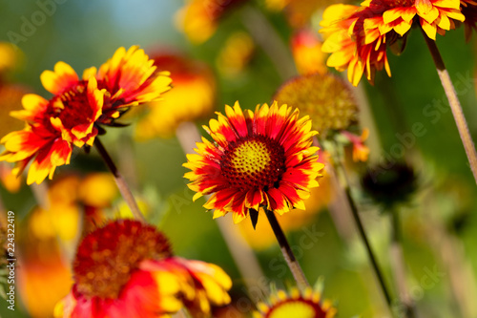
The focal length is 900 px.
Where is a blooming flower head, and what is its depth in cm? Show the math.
Position in the image: (138, 277)
Endpoints: (73, 271), (230, 285)
Apparent span = √((230 − 73)² + (285 − 271)²) = 158 px
True span ≈ 5.7 cm
Distance = focal length × true span ÷ apparent span = 900 × 5.7 ÷ 158 = 32.5 cm
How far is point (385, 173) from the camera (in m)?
0.464
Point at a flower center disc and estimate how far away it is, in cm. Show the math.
Position in the image: (115, 256)
Endpoints: (76, 282), (156, 230)
Apparent span = √((156 − 76)² + (282 − 230)²) = 95 px
True span ≈ 3.5 cm
Distance = focal length × true span ÷ apparent span = 900 × 3.5 ÷ 95 = 33.2 cm
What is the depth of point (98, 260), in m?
0.326
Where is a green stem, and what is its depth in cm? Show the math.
Position in the image: (363, 235)
Endpoints: (337, 160), (390, 309)
Apparent span = √((390 − 337)² + (309 − 160)²) = 158 px
True span ≈ 6.9 cm
Distance = focal length × true span ÷ apparent span = 900 × 6.9 ÷ 158 = 39.3 cm
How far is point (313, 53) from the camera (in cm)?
53.3
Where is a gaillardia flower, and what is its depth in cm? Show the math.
Position in the image: (255, 161)
Endpoints: (188, 184), (317, 147)
Apparent span = √((317 − 188)² + (184 − 147)²) = 134 px
True span ≈ 5.2 cm
Distance = focal length × true span ÷ apparent span = 900 × 5.2 ÷ 134 = 34.9 cm
